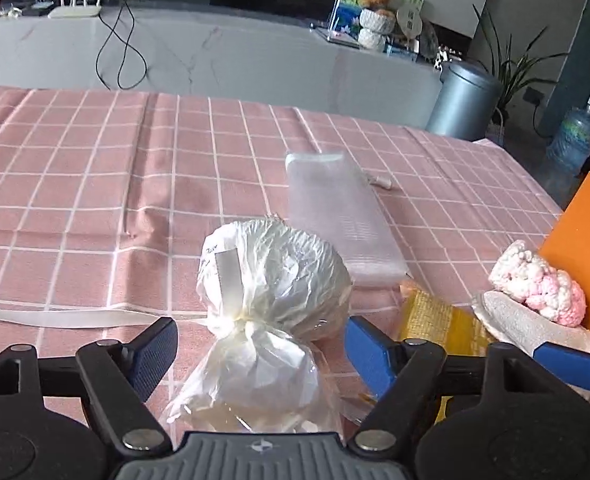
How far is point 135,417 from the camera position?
65 mm

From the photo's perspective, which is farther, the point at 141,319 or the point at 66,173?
the point at 66,173

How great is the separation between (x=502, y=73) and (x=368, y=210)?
1754mm

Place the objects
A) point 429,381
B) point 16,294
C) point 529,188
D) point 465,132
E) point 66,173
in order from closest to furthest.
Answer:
point 429,381, point 16,294, point 66,173, point 529,188, point 465,132

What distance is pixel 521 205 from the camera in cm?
46.1

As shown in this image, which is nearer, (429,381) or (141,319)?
(429,381)

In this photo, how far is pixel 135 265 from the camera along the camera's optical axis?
0.235 metres

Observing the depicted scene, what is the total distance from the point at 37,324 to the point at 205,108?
0.323 metres

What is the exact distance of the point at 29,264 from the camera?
0.699 feet

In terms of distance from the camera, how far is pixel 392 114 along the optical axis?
5.208 ft

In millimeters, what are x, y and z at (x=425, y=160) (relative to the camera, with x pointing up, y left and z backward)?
(98, -165, -472)

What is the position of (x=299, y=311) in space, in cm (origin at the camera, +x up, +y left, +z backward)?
(-3.2, -0.2, -17.4)

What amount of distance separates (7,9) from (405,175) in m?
1.634

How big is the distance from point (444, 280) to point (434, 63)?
1.582 m

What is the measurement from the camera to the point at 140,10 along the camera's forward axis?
1.199 meters

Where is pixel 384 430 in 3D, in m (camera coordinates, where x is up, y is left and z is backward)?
(-0.034, -0.016, -0.063)

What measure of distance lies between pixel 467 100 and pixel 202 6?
1.112 metres

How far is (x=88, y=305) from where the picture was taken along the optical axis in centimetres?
20.7

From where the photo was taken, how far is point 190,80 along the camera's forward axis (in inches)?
52.29

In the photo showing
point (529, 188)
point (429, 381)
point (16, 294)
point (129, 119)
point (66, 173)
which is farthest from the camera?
point (529, 188)

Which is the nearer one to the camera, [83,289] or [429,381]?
[429,381]

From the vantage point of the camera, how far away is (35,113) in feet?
1.153

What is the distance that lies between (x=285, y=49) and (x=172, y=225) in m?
1.248
